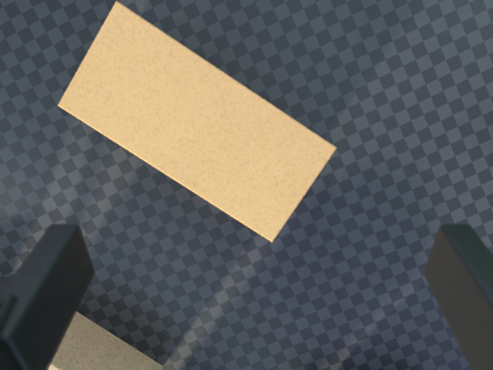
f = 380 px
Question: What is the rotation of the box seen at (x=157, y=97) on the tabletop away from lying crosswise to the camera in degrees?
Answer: 33°.

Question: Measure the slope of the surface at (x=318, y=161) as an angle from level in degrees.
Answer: 0°.

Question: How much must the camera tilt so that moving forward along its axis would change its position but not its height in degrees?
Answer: 82°.

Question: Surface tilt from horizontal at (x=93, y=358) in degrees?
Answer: 90°.

